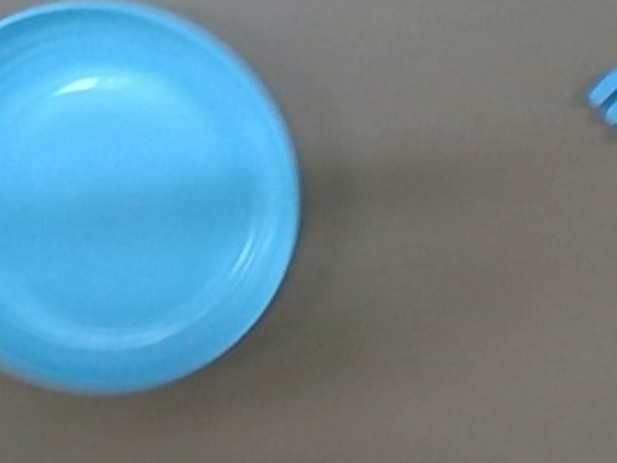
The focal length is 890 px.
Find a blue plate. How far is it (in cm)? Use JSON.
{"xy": [97, 177], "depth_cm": 45.7}
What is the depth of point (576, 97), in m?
0.471
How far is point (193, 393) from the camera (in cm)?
50.0
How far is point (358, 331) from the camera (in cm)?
49.7
